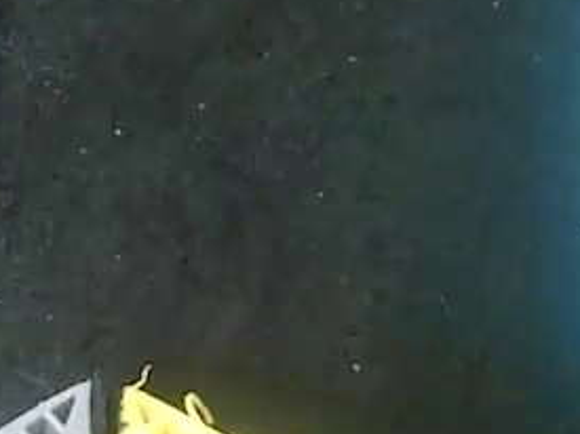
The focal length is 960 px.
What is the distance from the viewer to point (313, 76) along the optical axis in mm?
150

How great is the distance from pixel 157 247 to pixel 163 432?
34mm

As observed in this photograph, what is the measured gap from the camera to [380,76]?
0.151 metres

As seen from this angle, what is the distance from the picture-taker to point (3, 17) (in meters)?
0.145

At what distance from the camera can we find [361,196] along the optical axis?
14.8 centimetres

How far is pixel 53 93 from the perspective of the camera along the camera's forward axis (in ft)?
0.474

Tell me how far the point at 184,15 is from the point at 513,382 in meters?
0.075

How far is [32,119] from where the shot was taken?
0.143m

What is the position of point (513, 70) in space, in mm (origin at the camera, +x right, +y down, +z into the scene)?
(34, -22, 154)

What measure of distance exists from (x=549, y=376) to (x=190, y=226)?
0.191ft

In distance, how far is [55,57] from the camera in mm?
145

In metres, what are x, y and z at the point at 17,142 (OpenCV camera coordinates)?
(-0.041, -0.011, 0.143)

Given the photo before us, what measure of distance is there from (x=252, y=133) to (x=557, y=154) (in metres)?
0.047

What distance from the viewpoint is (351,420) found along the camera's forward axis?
0.467 feet

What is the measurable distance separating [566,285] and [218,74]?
2.43 inches

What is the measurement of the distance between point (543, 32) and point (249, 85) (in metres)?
0.046

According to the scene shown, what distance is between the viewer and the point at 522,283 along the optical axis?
0.149 metres

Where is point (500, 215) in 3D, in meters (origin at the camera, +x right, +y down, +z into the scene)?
(0.032, 0.000, 0.150)
